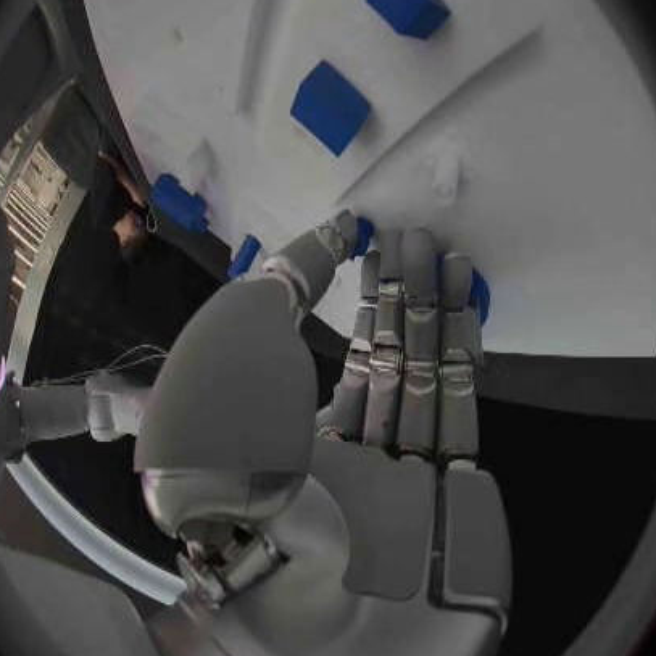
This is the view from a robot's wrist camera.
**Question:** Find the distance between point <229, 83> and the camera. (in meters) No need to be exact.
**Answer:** The camera is 0.07 m from point <229, 83>.

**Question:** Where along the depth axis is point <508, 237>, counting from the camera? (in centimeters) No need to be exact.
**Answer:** About 8 cm.

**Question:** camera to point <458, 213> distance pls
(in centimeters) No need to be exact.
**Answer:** That's 9 cm.

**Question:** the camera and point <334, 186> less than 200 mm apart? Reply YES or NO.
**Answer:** YES

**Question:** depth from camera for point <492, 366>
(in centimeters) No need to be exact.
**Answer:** Estimated at 18 cm.

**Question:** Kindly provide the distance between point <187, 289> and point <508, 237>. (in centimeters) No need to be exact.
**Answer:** About 66 cm apart.

